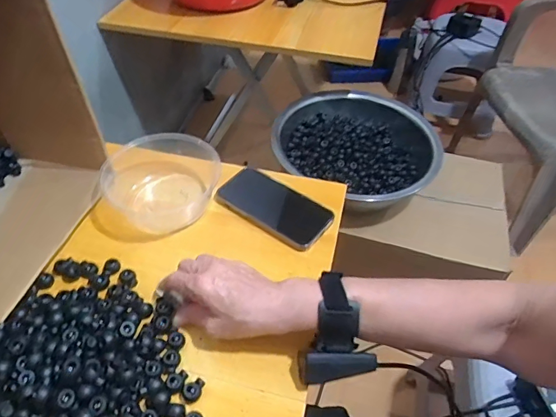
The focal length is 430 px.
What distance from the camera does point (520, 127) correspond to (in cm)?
102.0

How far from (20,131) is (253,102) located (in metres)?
0.784

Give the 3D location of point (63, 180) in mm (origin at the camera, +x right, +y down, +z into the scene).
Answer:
(-281, -37, 565)

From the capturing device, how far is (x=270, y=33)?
1061 mm

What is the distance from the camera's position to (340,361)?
40.2 cm

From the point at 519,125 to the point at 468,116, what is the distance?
289mm

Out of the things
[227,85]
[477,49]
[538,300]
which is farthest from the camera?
[227,85]

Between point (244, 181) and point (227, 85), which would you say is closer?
point (244, 181)

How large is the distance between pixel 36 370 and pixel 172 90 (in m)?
1.288

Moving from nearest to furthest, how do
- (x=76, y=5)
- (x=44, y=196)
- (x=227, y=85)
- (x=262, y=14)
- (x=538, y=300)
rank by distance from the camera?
(x=538, y=300), (x=44, y=196), (x=76, y=5), (x=262, y=14), (x=227, y=85)

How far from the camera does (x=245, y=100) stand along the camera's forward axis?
125.6 cm

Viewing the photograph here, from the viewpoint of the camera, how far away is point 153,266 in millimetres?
499

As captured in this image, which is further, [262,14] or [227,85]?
[227,85]

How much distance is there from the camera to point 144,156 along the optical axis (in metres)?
0.621

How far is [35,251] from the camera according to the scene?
495 mm

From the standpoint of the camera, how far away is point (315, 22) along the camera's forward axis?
3.479 ft

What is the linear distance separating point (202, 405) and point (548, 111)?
1.069 metres

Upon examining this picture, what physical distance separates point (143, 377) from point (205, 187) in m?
0.262

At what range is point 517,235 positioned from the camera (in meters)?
1.096

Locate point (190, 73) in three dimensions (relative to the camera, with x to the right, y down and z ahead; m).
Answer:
(-0.308, -0.476, 1.519)

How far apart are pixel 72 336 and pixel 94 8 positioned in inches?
31.26

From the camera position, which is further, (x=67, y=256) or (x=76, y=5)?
(x=76, y=5)

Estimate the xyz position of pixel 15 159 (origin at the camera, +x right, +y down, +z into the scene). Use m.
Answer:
(-0.353, -0.066, 0.579)
